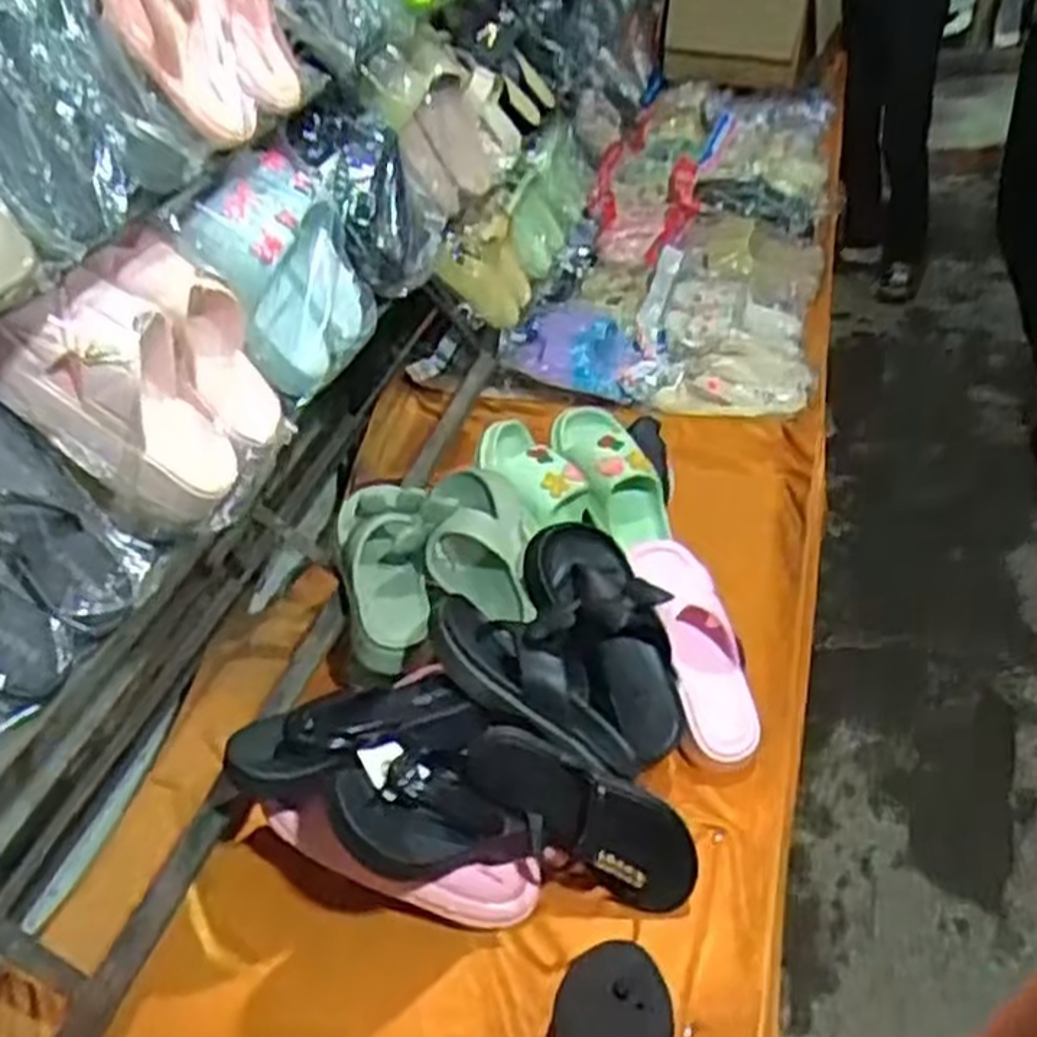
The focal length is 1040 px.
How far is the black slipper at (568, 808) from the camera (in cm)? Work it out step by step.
Edge pixels: (469, 745), (694, 884)
Physical size across the line of sight ≈ 23.0 cm
Size in pixels = √((694 - 469)² + (884 - 745)²) = 264 px
Distance from the camera = focal length · physical size / size in pixels = 1040 · 23.0 / 264 = 90.6 cm
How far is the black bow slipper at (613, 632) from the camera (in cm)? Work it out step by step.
Edge pixels: (534, 536), (677, 747)
Physical size across the line of sight ≈ 24.3 cm
Size in pixels = √((677 - 534)² + (747 - 536)²) = 255 px
Distance from the camera = focal length · physical size / size in pixels = 1040 · 24.3 / 255 = 99.1 cm
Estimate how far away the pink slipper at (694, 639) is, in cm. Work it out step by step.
Edge pixels: (662, 540), (741, 763)
Physical size across the line of sight ≈ 23.7 cm
Size in pixels = √((741 - 662)² + (763 - 540)²) = 237 px
Distance from the camera = focal length · physical size / size in pixels = 1040 · 23.7 / 237 = 104.0 cm
